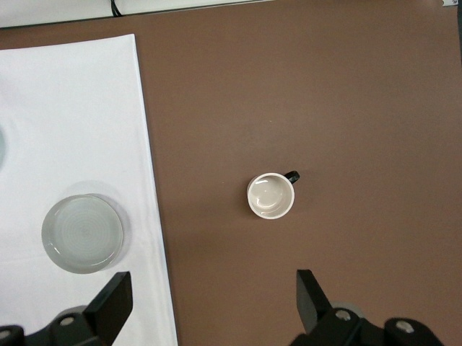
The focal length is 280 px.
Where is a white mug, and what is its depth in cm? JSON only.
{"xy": [271, 195], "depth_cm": 65.0}
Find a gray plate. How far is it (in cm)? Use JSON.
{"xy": [84, 233], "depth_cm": 63.8}
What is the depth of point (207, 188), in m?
0.650
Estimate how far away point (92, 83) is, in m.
0.629
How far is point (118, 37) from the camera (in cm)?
62.5
